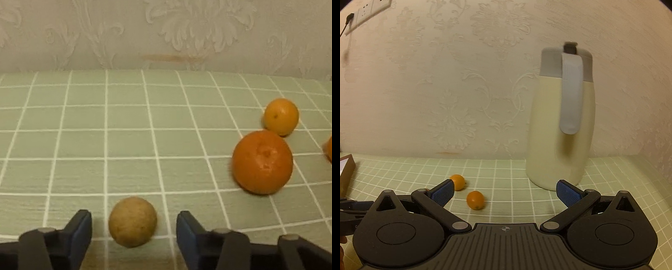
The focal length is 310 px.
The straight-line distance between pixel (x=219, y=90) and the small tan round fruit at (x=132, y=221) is 199 mm.
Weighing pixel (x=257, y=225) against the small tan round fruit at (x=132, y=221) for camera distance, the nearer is the small tan round fruit at (x=132, y=221).
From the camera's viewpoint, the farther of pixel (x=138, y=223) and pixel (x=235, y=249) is pixel (x=138, y=223).
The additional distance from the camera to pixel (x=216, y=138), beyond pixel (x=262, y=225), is 66 mm.
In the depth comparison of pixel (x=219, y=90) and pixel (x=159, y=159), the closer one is pixel (x=159, y=159).
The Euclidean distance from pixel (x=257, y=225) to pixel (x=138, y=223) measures 81 mm.
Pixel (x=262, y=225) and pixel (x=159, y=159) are 88 mm apart.
